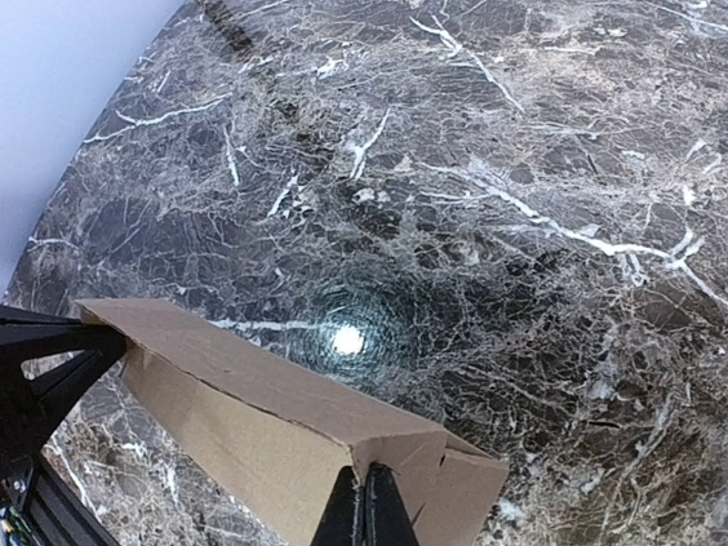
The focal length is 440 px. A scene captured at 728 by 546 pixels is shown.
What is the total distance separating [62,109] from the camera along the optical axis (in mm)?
523

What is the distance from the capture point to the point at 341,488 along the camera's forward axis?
0.08m

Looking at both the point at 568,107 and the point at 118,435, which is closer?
the point at 568,107

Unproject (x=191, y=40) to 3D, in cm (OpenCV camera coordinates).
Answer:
(-24.2, -32.4, 52.8)

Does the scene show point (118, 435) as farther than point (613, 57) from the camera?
Yes

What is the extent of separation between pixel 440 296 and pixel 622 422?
0.428 ft

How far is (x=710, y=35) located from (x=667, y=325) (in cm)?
26.6

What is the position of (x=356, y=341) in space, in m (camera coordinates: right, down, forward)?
(-0.004, 0.042, 0.273)

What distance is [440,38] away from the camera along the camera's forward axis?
35.2 centimetres

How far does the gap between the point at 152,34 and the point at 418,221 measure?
0.64m

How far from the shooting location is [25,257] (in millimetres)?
488

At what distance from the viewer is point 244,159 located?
0.38 meters

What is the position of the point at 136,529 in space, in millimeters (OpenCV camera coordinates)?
(-176, 200, 273)

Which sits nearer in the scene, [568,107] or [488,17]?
[568,107]

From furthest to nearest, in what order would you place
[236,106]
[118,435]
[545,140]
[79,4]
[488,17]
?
[79,4] > [236,106] > [488,17] > [118,435] > [545,140]

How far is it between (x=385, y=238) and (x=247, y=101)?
23.1cm

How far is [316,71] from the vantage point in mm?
391

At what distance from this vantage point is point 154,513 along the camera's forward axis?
27.4 cm

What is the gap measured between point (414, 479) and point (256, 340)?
208 mm

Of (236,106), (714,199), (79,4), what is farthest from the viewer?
(79,4)

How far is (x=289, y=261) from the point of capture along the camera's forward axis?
12.37 inches

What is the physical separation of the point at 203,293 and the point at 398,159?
18.2cm

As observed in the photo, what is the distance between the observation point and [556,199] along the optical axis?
0.26 m
